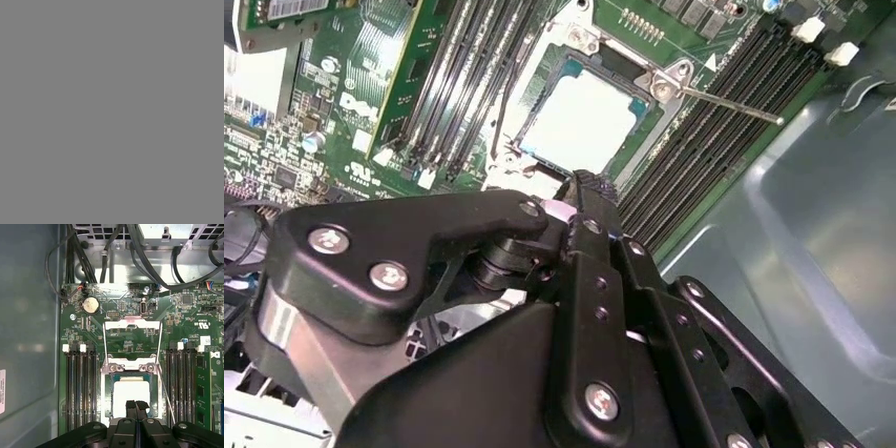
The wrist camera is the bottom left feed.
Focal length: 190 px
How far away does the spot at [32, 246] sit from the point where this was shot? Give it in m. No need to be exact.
Maybe 0.18 m.
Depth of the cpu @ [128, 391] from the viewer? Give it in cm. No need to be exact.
Around 22 cm.
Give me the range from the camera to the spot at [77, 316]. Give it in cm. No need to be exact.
That's 24 cm.
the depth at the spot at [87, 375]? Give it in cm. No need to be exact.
It's about 23 cm away.
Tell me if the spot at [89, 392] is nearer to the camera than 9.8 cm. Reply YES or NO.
NO
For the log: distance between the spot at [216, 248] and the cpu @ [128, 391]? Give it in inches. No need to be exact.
They're about 9 in apart.
